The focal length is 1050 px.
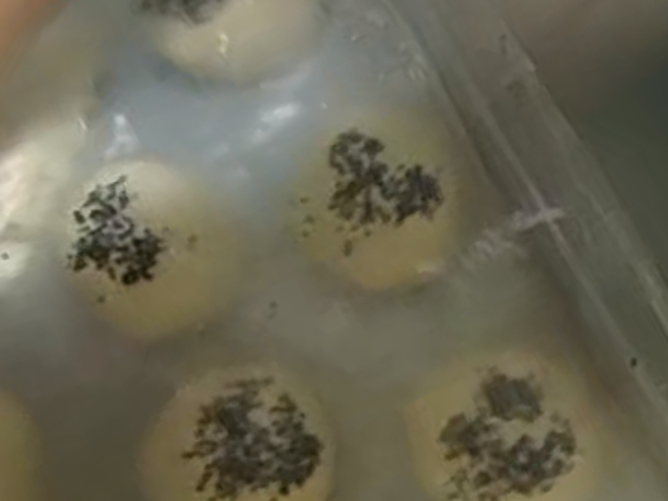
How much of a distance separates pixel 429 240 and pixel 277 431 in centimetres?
10.0

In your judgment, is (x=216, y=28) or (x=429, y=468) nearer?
(x=429, y=468)

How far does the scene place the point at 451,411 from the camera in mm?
425

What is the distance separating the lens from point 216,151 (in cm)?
50.0

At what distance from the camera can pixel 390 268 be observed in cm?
44.9

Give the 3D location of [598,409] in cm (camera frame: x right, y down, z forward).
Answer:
(10.4, 6.3, 40.4)

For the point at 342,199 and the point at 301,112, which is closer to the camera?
the point at 342,199

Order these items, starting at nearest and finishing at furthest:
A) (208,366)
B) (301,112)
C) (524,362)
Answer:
(524,362) < (208,366) < (301,112)

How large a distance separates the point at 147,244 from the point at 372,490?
0.14m

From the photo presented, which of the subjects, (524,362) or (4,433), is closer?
(524,362)

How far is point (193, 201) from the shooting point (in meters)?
0.46

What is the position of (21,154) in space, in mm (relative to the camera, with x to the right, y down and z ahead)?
(-135, -42, 492)

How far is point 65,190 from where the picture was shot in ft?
1.64

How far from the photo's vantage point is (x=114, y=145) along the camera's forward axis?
504 mm

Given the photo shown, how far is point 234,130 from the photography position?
501 millimetres

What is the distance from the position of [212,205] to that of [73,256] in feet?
0.20

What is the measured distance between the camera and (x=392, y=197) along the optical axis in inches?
17.49

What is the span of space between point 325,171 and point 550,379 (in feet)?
0.43

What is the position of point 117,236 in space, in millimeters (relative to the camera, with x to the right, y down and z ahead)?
(-89, -6, 459)

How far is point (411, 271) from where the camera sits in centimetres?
44.9

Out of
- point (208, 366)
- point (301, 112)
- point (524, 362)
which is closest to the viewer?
point (524, 362)

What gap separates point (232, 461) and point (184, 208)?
0.355ft

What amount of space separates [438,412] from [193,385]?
0.341 feet
